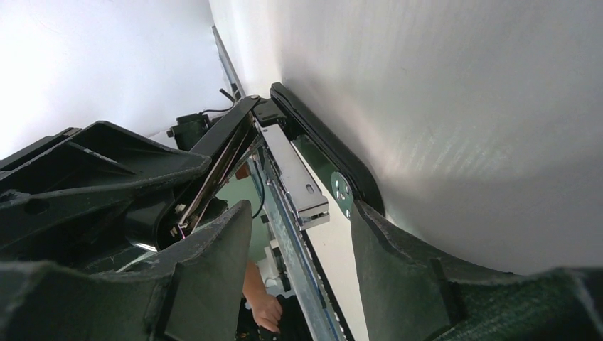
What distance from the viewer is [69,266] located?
17.1cm

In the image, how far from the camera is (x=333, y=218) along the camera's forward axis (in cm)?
24.3

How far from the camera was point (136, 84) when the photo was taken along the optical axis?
0.78m

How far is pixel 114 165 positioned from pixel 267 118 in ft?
0.33

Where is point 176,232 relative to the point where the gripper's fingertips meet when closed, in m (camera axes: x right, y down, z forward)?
(-0.067, 0.016, 0.015)

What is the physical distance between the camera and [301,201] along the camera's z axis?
0.16 m

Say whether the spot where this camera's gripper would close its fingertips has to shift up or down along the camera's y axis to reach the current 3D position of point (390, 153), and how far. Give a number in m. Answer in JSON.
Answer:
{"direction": "up", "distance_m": 0.024}

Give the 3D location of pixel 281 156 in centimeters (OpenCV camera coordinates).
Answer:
(-1.4, -0.9, 18.8)

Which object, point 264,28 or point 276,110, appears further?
point 264,28

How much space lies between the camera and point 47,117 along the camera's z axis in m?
0.75

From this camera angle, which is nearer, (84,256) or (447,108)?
(447,108)

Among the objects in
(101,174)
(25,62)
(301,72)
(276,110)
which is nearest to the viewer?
(101,174)

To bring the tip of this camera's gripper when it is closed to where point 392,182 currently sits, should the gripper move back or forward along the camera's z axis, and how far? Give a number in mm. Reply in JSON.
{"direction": "back", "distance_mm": 20}

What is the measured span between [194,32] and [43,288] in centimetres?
82.1

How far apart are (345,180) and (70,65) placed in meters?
0.80

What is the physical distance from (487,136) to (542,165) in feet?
0.05

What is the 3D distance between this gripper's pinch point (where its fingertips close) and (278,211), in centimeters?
45.9

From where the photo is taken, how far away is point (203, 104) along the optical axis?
90.5 cm

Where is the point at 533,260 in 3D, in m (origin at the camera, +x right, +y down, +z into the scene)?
(0.056, 0.022, 0.074)

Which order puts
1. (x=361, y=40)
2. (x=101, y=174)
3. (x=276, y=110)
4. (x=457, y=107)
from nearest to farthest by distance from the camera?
(x=457, y=107) → (x=361, y=40) → (x=101, y=174) → (x=276, y=110)

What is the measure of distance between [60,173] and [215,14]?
58.0cm

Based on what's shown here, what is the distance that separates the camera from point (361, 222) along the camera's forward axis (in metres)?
0.12

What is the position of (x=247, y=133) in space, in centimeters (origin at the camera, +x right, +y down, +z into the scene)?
(-4.3, -2.8, 23.2)

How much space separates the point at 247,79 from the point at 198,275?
1.362 feet

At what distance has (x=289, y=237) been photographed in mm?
560

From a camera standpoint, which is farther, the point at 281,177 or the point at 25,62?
the point at 25,62

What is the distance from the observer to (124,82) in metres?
0.76
